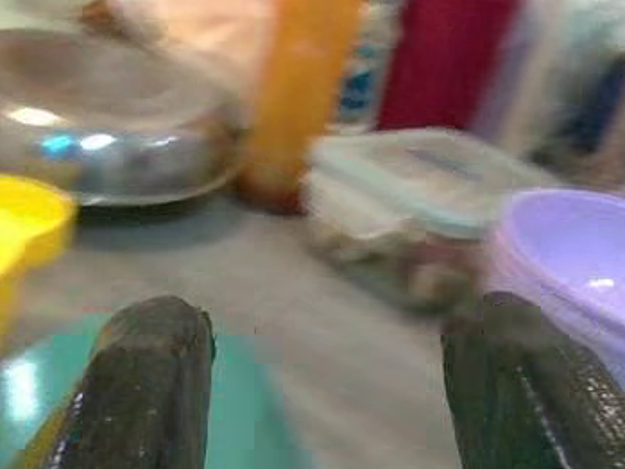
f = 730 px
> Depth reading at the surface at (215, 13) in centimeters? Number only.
48.4
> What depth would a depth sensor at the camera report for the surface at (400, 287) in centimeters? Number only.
38.7
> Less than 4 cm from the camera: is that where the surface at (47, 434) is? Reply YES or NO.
NO
